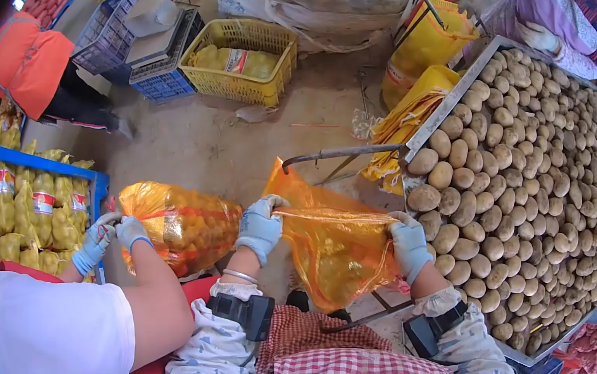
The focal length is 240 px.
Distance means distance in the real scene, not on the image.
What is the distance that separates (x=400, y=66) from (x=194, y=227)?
0.960m

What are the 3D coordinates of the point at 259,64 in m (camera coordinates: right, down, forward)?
(-0.206, -0.624, 1.091)

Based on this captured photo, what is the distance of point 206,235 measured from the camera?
0.697m

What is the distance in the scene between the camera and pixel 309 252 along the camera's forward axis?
0.432 m

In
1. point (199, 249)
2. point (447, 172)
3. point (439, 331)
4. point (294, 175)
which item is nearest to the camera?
point (439, 331)

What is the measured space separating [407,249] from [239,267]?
26.1 cm

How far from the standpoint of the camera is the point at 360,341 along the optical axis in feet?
1.735

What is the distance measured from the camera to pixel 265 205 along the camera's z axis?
389 millimetres

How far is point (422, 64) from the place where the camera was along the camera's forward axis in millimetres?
769

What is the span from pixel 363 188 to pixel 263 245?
89.4cm

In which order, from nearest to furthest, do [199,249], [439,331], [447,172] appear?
[439,331] < [447,172] < [199,249]

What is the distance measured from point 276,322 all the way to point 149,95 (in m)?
1.387

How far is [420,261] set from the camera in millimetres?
311

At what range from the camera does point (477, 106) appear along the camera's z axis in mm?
396

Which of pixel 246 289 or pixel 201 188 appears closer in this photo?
pixel 246 289

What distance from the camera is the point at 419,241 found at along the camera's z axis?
0.329m

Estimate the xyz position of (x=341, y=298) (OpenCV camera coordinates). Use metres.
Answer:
(0.081, 0.210, 0.411)

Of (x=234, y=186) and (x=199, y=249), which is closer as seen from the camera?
(x=199, y=249)

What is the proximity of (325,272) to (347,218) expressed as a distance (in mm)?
144

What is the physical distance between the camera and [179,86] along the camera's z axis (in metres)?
1.120

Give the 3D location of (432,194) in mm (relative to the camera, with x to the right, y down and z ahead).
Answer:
(238, 10, 377)

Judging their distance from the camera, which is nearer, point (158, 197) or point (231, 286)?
point (231, 286)

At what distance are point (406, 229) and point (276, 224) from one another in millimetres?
208
